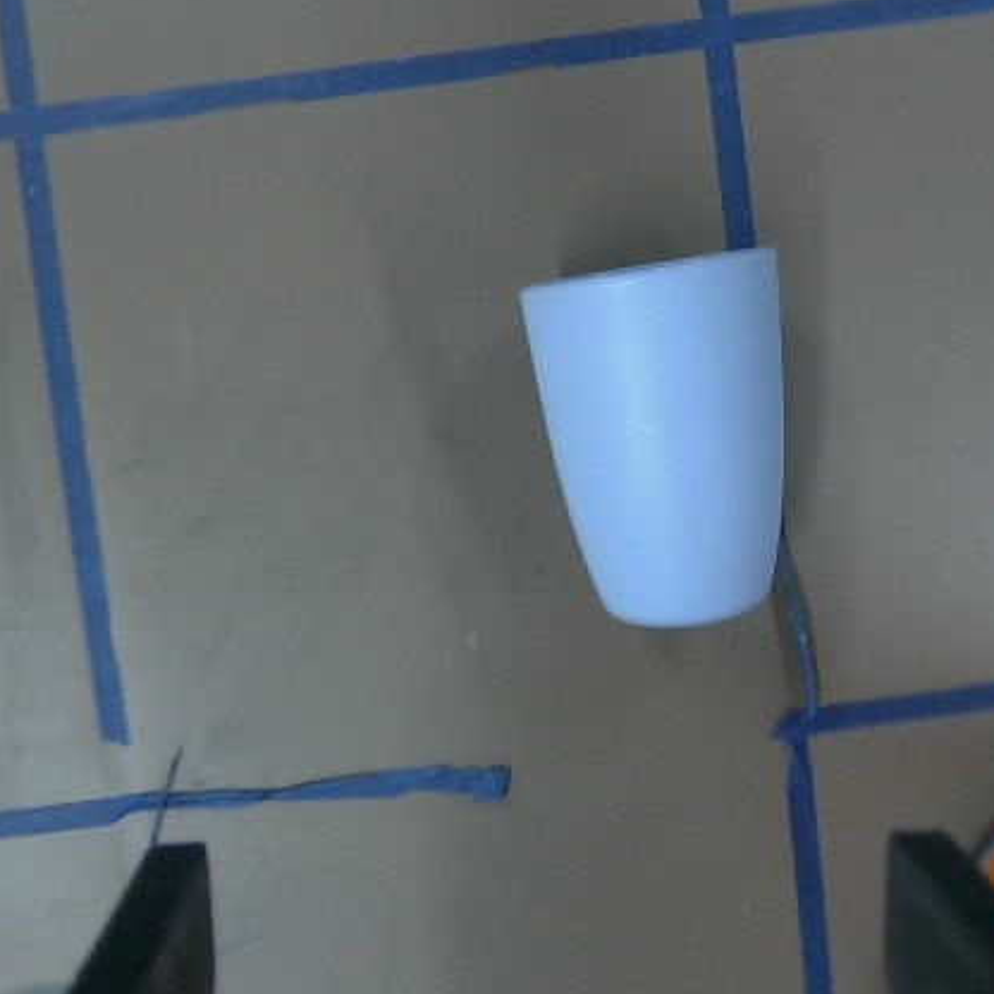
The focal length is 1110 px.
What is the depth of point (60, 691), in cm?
39.0
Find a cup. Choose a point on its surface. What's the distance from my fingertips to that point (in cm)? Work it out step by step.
Where the fingertips would meet: pixel (541, 862), depth ≈ 16.0 cm
Cup: pixel (658, 361), depth ≈ 31.3 cm
Forward = object depth - fingertip depth = 31.3 - 16.0 = 15.3 cm
Right of the fingertips ≈ 4.4 cm
Down from the fingertips ≈ -8.6 cm
Distance = √(forward² + right² + down²) = √(15.3² + 4.4² + (-8.6)²) = 18.1 cm
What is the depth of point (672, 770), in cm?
39.4
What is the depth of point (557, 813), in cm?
39.5
